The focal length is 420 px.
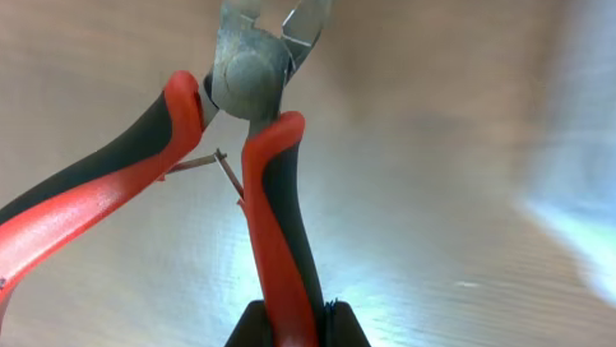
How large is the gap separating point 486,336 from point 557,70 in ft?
0.52

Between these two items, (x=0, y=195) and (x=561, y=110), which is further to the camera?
(x=0, y=195)

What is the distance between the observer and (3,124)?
24.2cm

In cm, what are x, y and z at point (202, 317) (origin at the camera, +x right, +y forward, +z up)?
(-6.7, 25.8, -9.0)

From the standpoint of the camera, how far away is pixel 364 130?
233 mm

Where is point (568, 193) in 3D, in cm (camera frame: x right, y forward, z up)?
(14.7, 23.4, -1.1)

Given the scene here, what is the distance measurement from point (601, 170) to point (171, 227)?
0.816 ft

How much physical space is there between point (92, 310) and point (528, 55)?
29.9cm

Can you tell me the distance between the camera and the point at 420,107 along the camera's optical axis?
9.02 inches

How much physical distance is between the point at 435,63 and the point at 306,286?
0.18 meters

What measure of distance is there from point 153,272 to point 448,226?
0.590ft

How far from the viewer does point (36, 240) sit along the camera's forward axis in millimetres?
85

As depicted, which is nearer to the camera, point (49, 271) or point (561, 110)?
point (561, 110)

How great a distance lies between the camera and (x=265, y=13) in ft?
0.73

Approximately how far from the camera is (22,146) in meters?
0.24

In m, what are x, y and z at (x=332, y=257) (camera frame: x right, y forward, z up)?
(0.014, 0.247, -0.050)

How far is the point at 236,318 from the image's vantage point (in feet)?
0.84

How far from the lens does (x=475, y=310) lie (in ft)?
0.82

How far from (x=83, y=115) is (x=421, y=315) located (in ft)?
0.77

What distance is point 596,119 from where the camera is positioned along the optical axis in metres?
0.23

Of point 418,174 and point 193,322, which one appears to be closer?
point 418,174
